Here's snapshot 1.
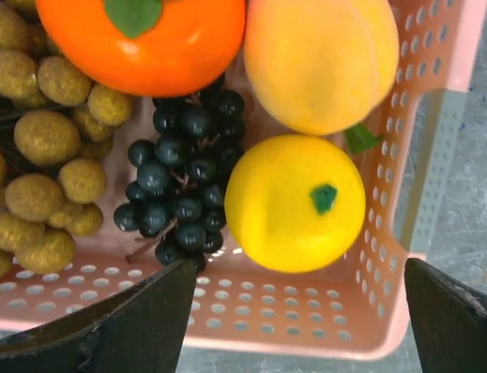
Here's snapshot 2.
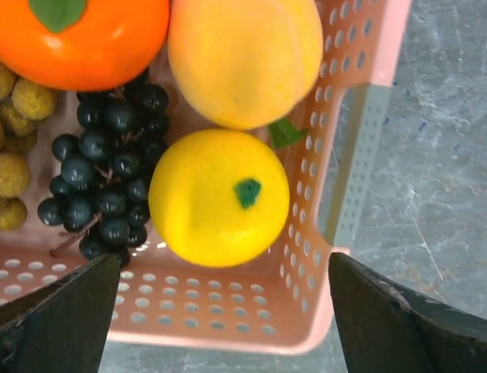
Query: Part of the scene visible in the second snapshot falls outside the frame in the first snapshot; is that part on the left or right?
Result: Right
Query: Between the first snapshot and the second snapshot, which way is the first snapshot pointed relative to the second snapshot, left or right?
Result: Left
